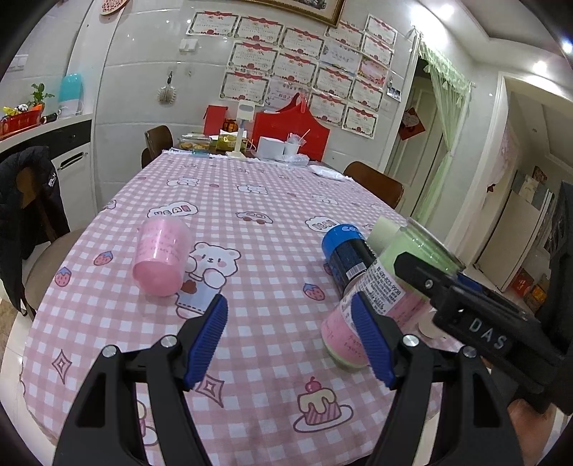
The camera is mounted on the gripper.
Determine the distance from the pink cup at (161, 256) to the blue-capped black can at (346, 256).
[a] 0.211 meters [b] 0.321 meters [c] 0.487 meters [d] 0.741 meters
a
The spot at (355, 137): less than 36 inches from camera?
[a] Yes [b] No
b
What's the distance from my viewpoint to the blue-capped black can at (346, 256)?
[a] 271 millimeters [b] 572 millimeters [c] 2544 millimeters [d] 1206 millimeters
a
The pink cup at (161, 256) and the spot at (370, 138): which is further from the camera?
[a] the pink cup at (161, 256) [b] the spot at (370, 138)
b
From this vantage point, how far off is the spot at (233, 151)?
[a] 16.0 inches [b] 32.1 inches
b
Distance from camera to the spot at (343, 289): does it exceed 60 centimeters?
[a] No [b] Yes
a
